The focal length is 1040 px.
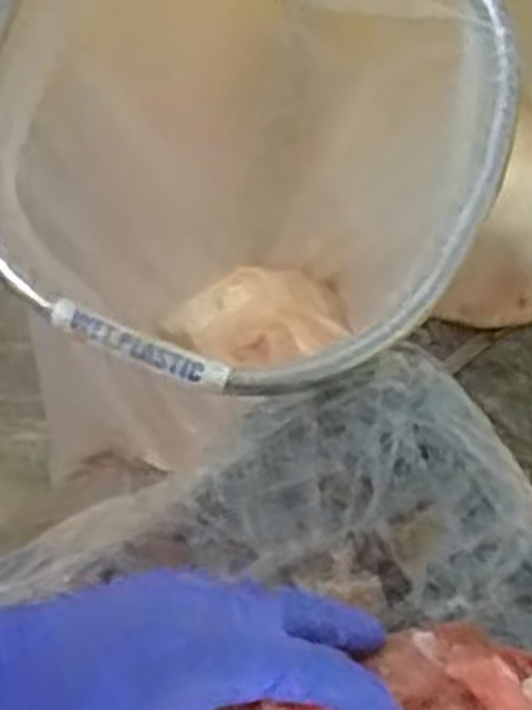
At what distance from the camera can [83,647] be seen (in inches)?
15.03

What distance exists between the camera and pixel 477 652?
44.6 cm

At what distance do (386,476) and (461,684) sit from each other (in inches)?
6.46

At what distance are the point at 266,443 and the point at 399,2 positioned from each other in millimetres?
292

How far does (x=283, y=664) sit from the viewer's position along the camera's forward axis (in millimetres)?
386

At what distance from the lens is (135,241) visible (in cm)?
110.2

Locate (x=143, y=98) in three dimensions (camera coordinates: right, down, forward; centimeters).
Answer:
(-10.0, -21.3, 87.4)

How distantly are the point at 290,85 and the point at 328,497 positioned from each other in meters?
0.392

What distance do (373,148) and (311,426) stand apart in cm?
37.8

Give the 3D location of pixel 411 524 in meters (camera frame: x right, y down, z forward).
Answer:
(0.081, 0.094, 0.572)

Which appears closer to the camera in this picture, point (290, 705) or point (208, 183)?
point (290, 705)

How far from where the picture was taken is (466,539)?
0.566 m

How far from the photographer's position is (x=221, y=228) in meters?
1.090

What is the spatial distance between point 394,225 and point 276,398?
452mm

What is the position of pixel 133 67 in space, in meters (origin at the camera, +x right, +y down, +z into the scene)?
(-0.102, -0.225, 0.822)

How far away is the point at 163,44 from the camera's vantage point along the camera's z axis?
790 millimetres

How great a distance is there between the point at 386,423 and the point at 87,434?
0.775m

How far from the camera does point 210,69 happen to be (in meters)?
0.828

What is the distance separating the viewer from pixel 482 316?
1.238 meters
